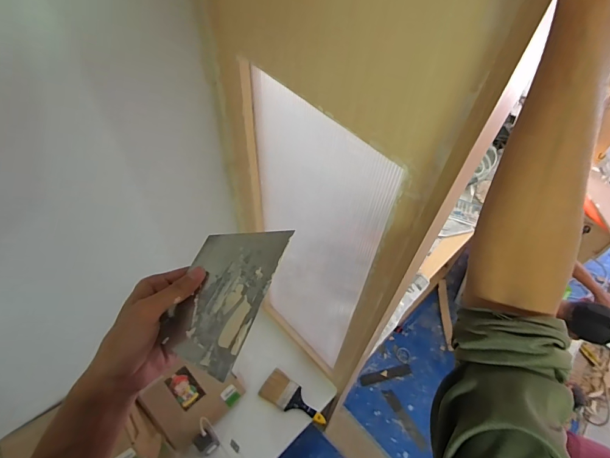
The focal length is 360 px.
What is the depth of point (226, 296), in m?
0.336
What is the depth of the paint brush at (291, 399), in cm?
132.1
